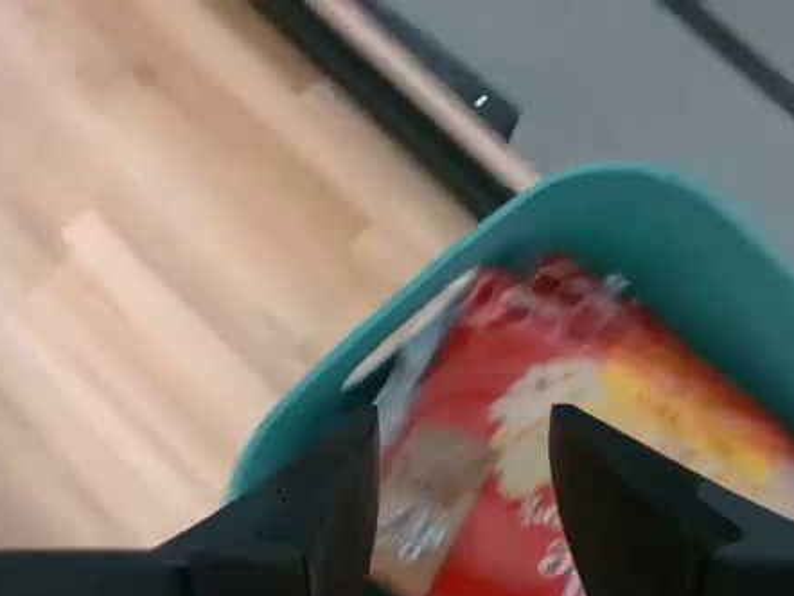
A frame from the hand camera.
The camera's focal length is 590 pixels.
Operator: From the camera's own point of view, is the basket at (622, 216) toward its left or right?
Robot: right
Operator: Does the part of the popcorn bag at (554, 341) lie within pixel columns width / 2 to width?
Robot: yes
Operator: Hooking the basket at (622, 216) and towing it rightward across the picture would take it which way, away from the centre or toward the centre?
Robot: away from the centre
